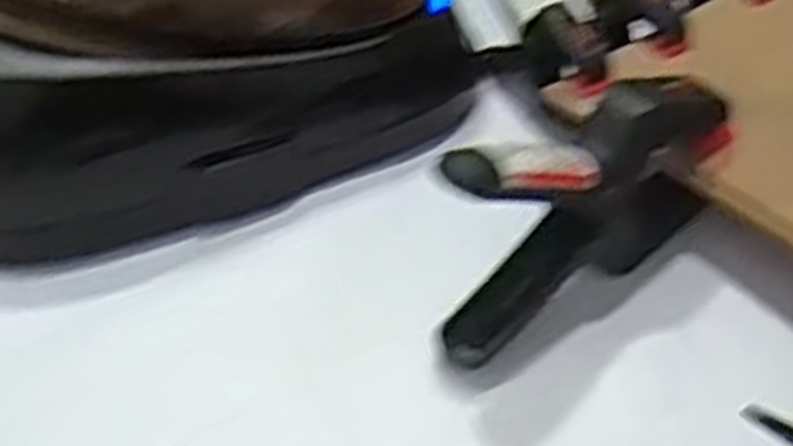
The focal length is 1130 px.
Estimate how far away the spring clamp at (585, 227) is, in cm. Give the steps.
Edge pixels: (442, 324), (729, 140)
True span ≈ 14.7 cm
Span in pixels = √((729 - 442)² + (324 - 140)²) = 341 px
Distance from the camera = focal length × true span / span in pixels = 1130 × 14.7 / 341 = 48.7 cm
